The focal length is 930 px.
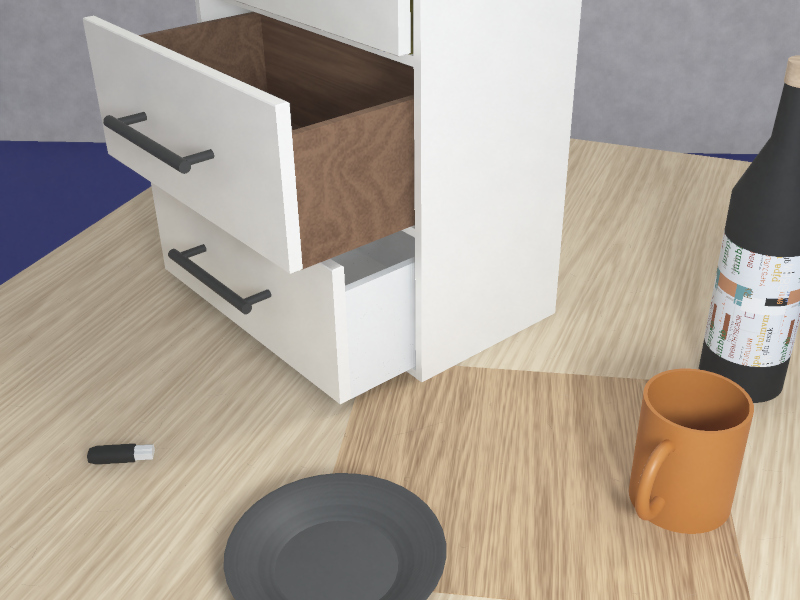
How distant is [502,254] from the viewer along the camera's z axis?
873 millimetres

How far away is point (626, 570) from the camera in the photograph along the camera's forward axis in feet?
2.20

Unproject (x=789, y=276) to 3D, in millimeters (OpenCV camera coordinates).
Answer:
(323, -19, 770)

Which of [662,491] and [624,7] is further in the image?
[624,7]

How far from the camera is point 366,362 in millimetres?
830

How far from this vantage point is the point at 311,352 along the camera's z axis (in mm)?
835

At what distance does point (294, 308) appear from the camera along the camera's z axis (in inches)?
32.69

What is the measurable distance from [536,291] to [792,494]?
309 millimetres

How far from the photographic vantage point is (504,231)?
33.89 inches

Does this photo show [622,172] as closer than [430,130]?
No

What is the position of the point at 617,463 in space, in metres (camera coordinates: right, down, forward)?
(0.180, 0.136, 0.770)

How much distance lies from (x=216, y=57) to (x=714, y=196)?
658 mm

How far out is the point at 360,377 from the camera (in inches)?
32.79

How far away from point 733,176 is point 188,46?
2.445 ft

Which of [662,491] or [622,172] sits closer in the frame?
[662,491]

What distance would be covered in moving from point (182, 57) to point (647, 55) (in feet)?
8.62

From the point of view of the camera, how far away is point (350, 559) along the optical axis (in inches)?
26.74

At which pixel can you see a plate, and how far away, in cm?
(336, 543), 69.3 cm
